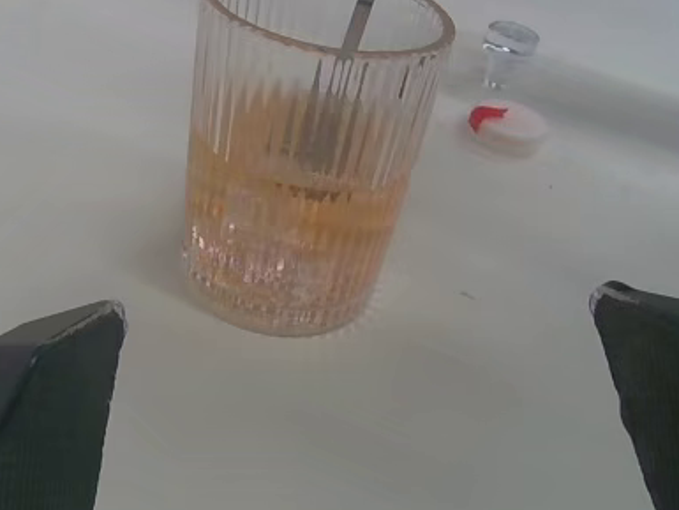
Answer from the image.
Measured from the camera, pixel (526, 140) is 13.6 inches away.
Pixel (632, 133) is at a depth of 15.2 inches.
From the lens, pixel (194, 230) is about 8.5 inches away.
